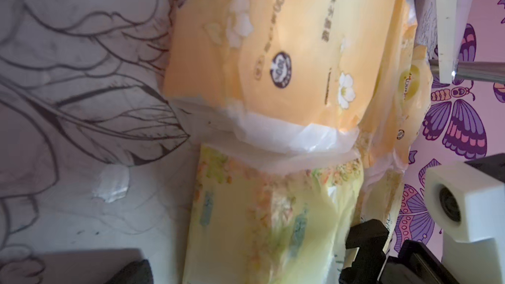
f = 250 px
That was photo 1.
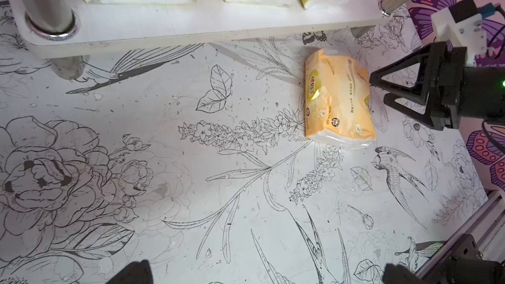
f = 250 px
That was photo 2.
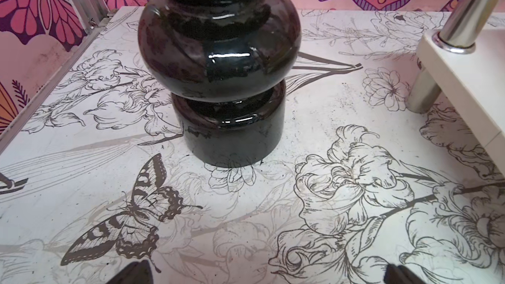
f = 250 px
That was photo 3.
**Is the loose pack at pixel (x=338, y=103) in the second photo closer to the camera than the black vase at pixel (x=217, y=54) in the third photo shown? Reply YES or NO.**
NO.

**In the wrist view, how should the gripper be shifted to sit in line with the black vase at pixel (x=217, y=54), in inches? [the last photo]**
Left: 1.1 inches, up: 2.6 inches.

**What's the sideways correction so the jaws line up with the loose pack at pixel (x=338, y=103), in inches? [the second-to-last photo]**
Right: 3.7 inches.

